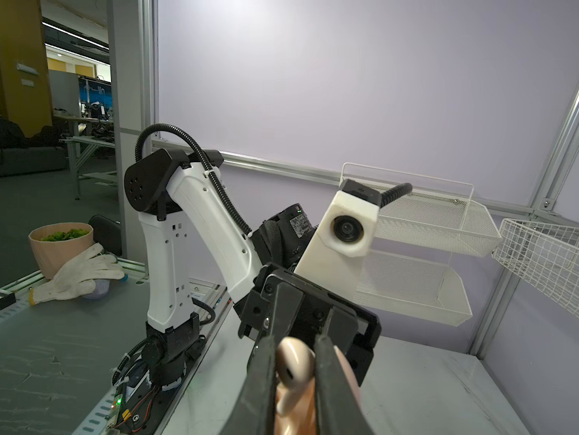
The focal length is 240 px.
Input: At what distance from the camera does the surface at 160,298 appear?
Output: 419 millimetres
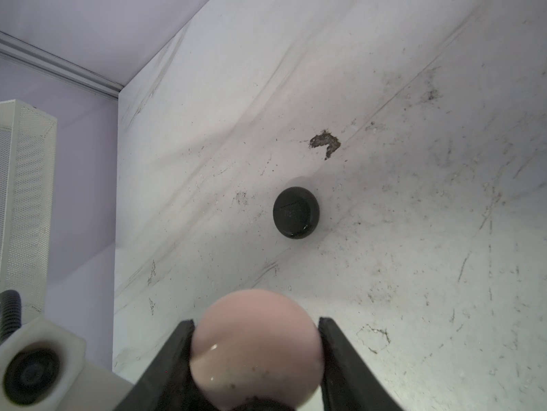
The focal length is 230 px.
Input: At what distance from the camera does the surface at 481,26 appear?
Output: 176 millimetres
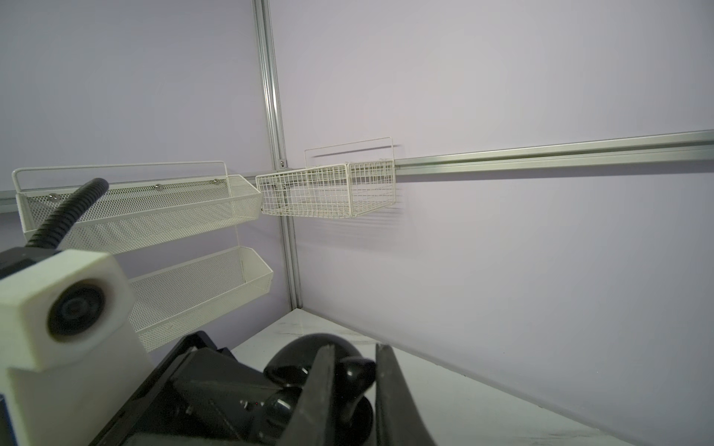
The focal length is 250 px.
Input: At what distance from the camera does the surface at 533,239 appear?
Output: 401 millimetres
